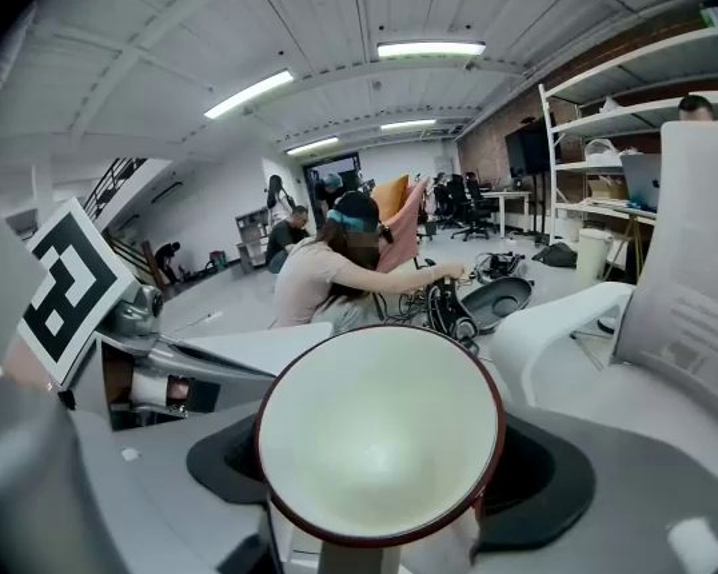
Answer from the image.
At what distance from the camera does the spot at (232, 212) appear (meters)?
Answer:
4.1
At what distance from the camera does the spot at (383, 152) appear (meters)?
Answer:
5.1
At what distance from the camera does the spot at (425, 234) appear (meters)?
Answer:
3.8
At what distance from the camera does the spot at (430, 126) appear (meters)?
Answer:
4.2
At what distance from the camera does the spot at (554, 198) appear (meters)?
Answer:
1.5
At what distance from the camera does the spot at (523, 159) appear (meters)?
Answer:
2.1
